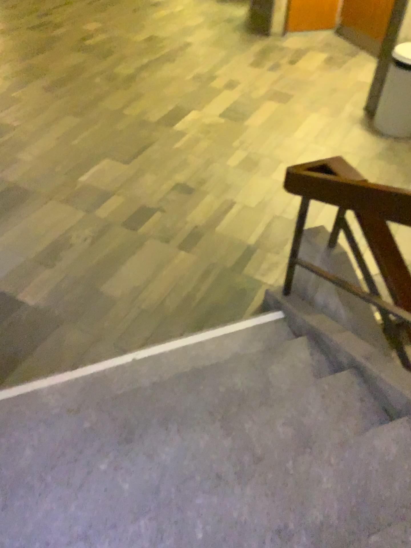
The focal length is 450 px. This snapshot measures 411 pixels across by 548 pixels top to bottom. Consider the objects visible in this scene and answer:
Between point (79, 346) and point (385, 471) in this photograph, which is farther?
point (79, 346)

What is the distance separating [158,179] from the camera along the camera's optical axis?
12.7 feet

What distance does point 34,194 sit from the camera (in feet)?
12.1

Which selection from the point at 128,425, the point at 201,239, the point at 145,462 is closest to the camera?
the point at 145,462

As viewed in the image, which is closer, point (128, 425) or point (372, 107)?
point (128, 425)

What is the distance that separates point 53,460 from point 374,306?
56.9 inches

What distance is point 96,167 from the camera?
4.00 meters

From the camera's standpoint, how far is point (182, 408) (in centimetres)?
202

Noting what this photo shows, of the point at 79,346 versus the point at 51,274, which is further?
the point at 51,274

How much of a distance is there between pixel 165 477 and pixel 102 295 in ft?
4.87

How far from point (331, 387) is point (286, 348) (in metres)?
0.40

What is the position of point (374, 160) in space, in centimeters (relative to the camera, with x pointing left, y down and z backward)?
(-154, -98, -412)

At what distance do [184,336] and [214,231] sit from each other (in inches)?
40.1

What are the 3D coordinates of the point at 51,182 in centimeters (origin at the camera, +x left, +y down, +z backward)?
(129, -73, -383)

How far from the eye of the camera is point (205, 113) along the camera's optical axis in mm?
4770

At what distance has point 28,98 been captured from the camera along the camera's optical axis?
498 centimetres

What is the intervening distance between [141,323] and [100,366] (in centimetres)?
43

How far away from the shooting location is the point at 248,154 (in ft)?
13.8

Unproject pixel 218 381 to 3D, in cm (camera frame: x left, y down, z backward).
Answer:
(-6, 53, -215)

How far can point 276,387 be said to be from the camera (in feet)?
6.82

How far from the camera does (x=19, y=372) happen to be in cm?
248

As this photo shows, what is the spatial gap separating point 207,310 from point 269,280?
51cm

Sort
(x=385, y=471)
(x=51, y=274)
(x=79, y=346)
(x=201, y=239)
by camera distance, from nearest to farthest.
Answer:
(x=385, y=471)
(x=79, y=346)
(x=51, y=274)
(x=201, y=239)
